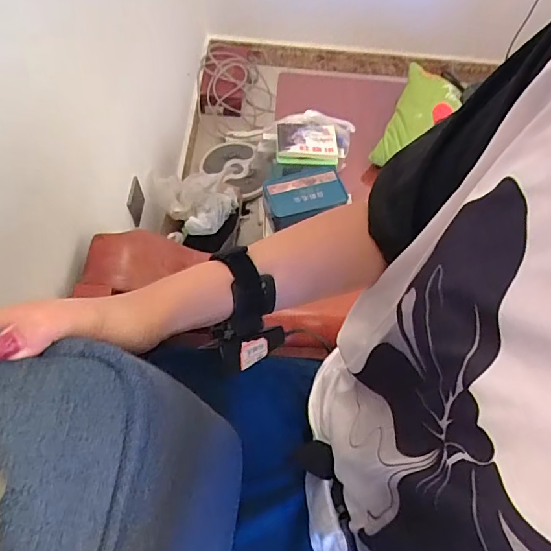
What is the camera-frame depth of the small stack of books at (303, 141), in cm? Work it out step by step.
Edges: (276, 144), (337, 145)
True size across the view: about 12.8 cm
Apparent size = sqrt((337 - 276)^2 + (145 - 144)^2) = 61 px
Focal length: about 460 px
Depth = focal length * true size / apparent size = 460 * 12.8 / 61 = 96.5 cm
